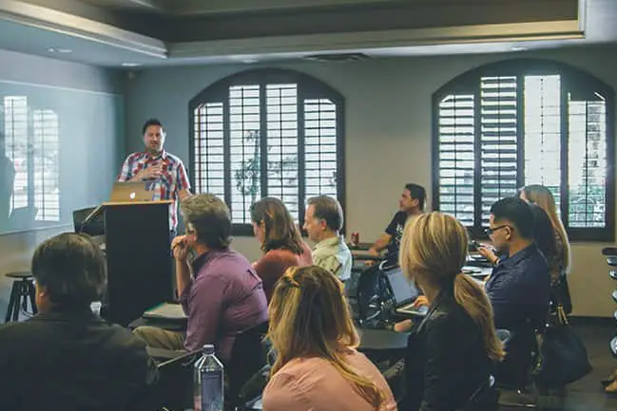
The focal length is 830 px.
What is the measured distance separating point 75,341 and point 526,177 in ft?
20.5

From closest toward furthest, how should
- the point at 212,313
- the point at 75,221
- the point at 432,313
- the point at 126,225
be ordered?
1. the point at 432,313
2. the point at 212,313
3. the point at 126,225
4. the point at 75,221

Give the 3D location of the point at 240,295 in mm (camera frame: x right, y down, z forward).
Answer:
(-303, 398, 3672)

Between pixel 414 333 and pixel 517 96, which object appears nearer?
pixel 414 333

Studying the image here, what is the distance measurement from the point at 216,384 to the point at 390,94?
5980 millimetres

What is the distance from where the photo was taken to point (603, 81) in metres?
7.67

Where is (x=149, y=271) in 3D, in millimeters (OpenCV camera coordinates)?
(-1042, 435, 5436)

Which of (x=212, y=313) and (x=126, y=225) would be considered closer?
(x=212, y=313)

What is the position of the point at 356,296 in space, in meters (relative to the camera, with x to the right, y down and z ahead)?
(0.35, 0.66, 6.06)

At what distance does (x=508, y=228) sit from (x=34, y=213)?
4.70m

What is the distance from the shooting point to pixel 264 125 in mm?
8682

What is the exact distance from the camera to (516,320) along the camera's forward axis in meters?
4.13

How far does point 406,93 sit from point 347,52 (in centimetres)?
97

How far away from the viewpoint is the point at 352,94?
8395 millimetres

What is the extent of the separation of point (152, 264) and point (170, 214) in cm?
89

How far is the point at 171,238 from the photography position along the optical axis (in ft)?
19.6

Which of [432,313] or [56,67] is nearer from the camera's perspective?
[432,313]

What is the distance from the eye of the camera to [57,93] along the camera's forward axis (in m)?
7.74

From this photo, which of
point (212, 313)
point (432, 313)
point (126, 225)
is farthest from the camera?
point (126, 225)

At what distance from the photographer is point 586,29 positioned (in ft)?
20.9

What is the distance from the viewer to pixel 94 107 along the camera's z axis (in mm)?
8423

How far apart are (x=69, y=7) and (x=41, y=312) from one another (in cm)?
485

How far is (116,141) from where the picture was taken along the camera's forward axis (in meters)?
8.90
